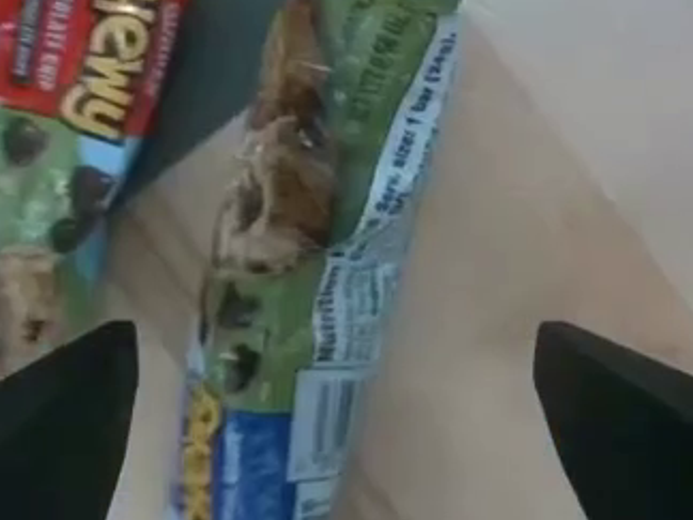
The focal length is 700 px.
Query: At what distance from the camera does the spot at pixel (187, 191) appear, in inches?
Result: 5.4 inches
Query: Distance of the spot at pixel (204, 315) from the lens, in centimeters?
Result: 12.0 centimeters
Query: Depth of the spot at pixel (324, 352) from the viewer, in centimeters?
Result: 11.9 centimeters
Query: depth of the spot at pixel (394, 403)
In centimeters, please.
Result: 14.2 centimeters
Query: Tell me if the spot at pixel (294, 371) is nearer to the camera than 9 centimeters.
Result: no
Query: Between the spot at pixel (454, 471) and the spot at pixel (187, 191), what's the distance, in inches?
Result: 3.1 inches
